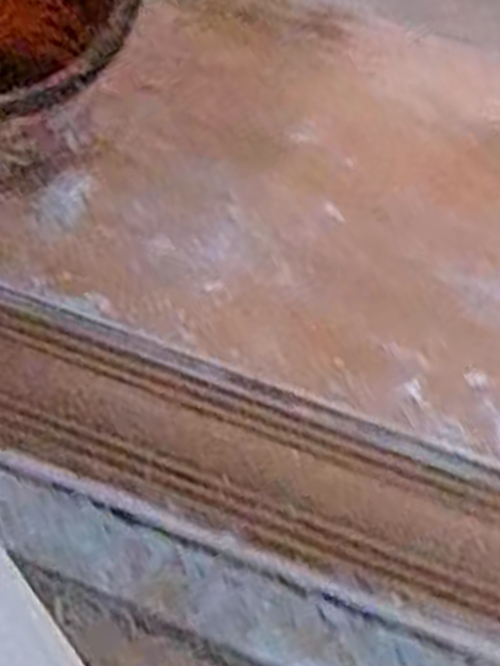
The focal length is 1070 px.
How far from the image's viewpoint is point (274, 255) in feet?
2.948

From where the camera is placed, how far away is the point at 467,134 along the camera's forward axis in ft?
3.130

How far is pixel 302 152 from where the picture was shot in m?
0.949

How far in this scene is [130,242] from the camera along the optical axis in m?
0.906

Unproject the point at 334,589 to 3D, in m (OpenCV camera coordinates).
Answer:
(0.057, 0.174, 0.727)

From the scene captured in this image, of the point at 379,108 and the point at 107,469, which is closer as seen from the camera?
the point at 107,469

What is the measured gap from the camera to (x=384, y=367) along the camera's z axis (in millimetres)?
851

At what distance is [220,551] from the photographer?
747 mm

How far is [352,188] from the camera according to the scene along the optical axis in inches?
36.52

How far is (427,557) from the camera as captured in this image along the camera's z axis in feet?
2.360

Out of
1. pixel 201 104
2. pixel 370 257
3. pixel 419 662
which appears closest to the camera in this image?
pixel 419 662

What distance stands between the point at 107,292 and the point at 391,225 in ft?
0.808

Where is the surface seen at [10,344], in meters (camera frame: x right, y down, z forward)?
(-0.180, 0.009, 0.800)

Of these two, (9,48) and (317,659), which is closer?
(317,659)

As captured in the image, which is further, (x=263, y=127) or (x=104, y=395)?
(x=263, y=127)

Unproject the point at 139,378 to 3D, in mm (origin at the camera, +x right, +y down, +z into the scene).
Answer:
(-82, 34, 791)

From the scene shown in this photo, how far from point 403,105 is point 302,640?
1.609 ft

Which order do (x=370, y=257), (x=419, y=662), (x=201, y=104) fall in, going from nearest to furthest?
(x=419, y=662) → (x=370, y=257) → (x=201, y=104)

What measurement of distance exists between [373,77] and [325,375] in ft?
1.003

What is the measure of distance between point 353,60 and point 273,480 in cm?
44.4

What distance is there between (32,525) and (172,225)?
11.24 inches

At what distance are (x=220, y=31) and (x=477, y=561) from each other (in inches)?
22.54

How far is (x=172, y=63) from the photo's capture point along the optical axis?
1.013m
